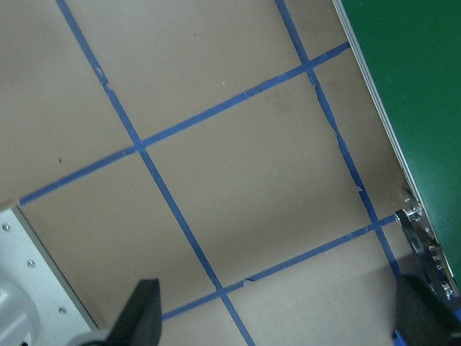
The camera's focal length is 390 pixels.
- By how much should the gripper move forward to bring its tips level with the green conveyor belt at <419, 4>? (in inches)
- 10.1in
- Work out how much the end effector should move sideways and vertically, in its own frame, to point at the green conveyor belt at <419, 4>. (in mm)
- 165mm to the right and 181mm up
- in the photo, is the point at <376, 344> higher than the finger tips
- no
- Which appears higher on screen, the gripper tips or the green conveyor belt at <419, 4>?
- the green conveyor belt at <419, 4>
